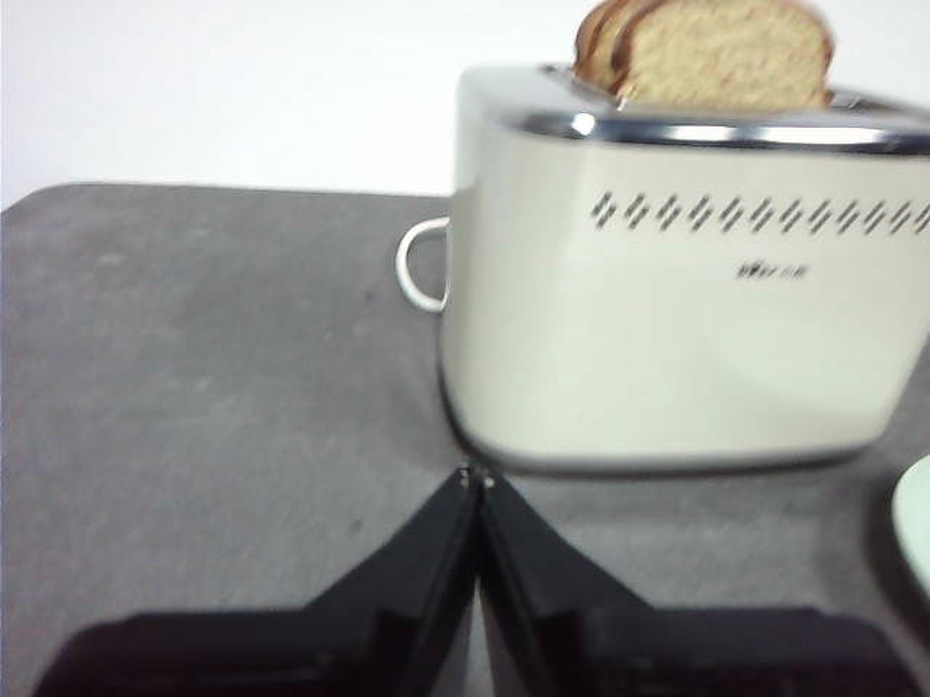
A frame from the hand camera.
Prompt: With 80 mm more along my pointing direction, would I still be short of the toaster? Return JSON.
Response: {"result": true}

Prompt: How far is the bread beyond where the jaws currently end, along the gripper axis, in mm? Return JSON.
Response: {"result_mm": 195}

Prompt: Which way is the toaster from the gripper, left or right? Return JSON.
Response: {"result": "right"}

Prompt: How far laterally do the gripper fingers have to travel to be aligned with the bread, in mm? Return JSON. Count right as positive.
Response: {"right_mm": 108}

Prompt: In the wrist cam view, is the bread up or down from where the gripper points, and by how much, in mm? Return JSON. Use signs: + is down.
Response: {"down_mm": -90}

